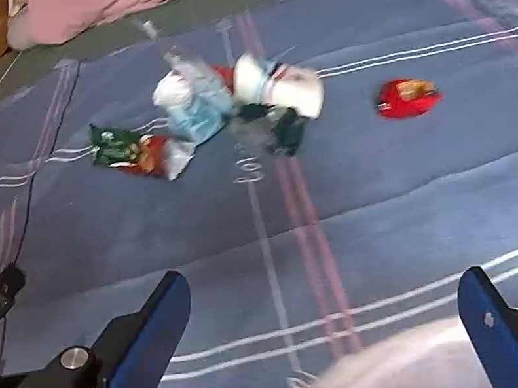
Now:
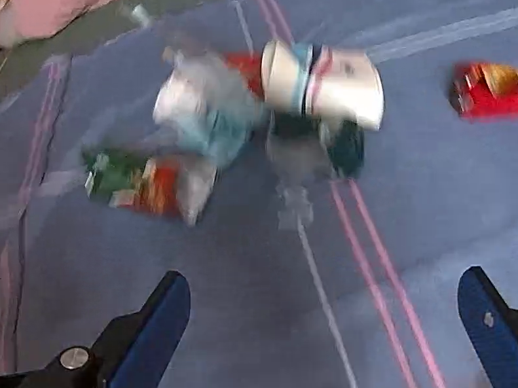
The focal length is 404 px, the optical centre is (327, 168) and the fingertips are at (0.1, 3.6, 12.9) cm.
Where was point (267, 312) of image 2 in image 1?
[217, 244]
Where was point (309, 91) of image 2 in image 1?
[266, 89]
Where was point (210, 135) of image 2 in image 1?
[192, 120]
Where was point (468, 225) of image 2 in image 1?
[375, 189]
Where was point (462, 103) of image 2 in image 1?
[383, 105]
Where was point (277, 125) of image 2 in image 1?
[241, 112]
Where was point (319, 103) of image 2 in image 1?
[273, 99]
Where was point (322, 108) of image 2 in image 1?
[275, 102]
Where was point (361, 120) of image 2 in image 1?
[302, 112]
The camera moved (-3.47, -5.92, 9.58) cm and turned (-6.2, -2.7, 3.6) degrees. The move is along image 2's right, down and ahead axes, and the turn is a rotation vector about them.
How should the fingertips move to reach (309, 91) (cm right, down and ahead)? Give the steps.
Same point in image 1: (266, 89)
Lens distortion: small
With the camera's turn undone = (266, 89) rotated by (6.2, 2.7, -3.6) degrees = (278, 47)
Shift in y = 47 - 91 = -44 px
Pixels from centre = 47 - 168 = -121 px
Depth = (focal length * move down - pixels from centre * move ahead) / shift = (404 * (-5.92) - (-121) * 9.58) / (-44) = (-2391.68 - (-1159.18)) / (-44) = -1232.5 / (-44) = 28.0 cm
Right of the camera = (x - centre x) * depth / focal length = (309 - 327) * 28.0 / 404 = -1.2 cm
Down from the camera = (y - centre y) * depth / focal length = (91 - 168) * 28.0 / 404 = -5.3 cm
Offset = (right, down, depth) - fingertips = (-1.2, -5.3, 28.0) - (0.1, 3.6, 12.9) = (-1.3, -8.9, 15.1) cm
Between the fingers? no
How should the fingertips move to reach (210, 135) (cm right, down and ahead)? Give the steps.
Same point in image 1: (192, 120)
Lens distortion: small
With the camera's turn undone = (192, 120) rotated by (6.2, 2.7, -3.6) degrees = (207, 84)
Shift in y = 84 - 135 = -51 px
Pixels from centre = 84 - 168 = -84 px
Depth = (focal length * move down - pixels from centre * move ahead) / shift = (404 * (-5.92) - (-84) * 9.58) / (-51) = (-2391.68 - (-804.72)) / (-51) = -1586.96 / (-51) = 31.1 cm
Right of the camera: about -9.3 cm
Down from the camera: about -2.6 cm
Offset = (right, down, depth) - fingertips = (-9.3, -2.6, 31.1) - (0.1, 3.6, 12.9) = (-9.4, -6.2, 18.2) cm
Between the fingers? no
